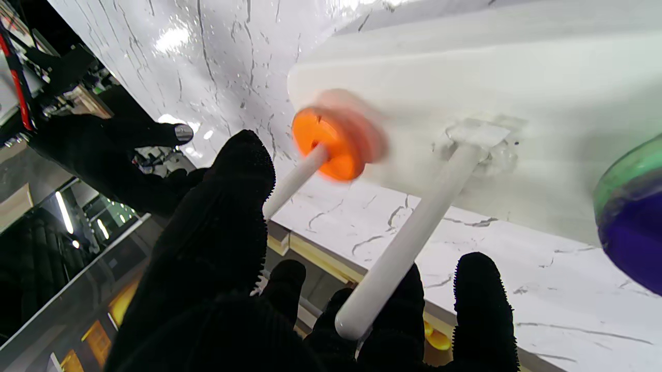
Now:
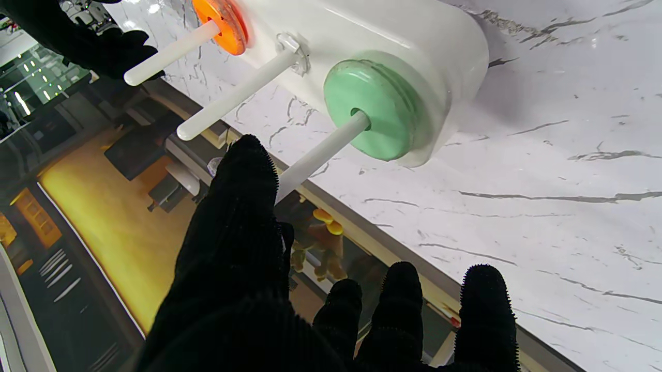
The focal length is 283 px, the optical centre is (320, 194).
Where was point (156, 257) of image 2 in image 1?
out of view
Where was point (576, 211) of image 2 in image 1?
out of view
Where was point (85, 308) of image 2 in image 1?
out of view
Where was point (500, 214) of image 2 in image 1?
out of view
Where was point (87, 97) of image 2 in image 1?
[156, 221]
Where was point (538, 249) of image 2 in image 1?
out of view
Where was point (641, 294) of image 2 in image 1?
out of view
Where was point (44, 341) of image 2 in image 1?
out of view
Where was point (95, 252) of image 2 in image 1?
out of view
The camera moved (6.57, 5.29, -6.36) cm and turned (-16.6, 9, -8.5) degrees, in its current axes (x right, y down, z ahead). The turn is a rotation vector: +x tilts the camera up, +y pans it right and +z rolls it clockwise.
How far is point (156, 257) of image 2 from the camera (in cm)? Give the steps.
Same point in image 1: out of view, so can't triangulate
Estimated depth: about 75.9 cm
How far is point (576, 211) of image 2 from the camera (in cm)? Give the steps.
Same point in image 1: out of view, so can't triangulate
Estimated depth: about 16.2 cm
